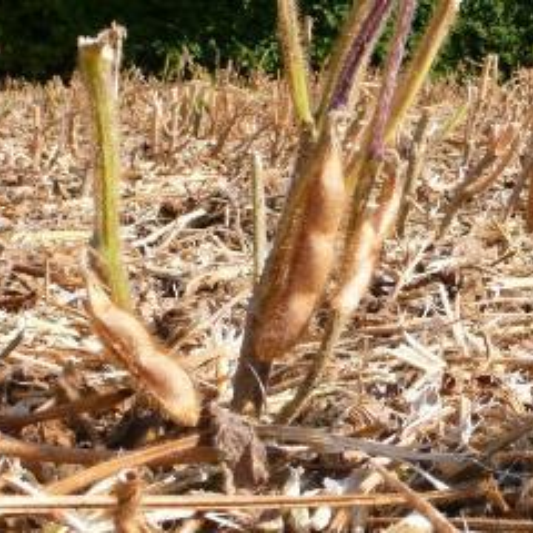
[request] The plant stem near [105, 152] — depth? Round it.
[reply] Close to 53 centimeters.
